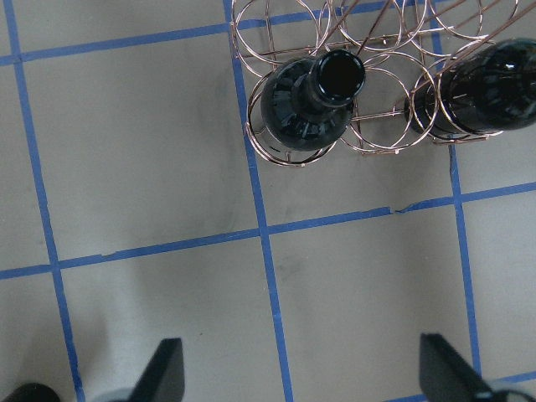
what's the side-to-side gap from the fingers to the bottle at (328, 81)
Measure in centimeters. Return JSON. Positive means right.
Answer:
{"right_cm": 1.8}
